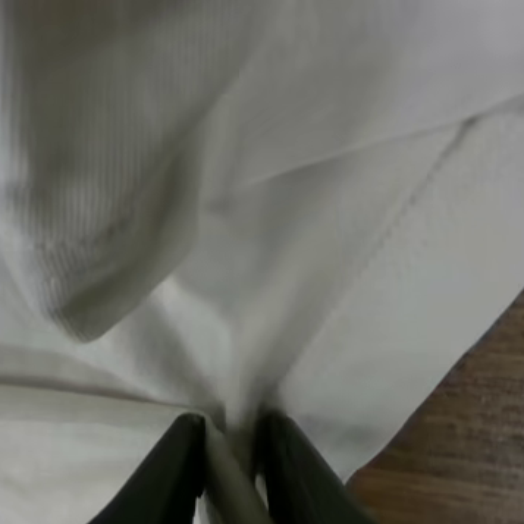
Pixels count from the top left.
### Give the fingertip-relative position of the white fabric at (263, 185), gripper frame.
That's 0.005 metres to the right, 0.048 metres up and 0.013 metres forward.

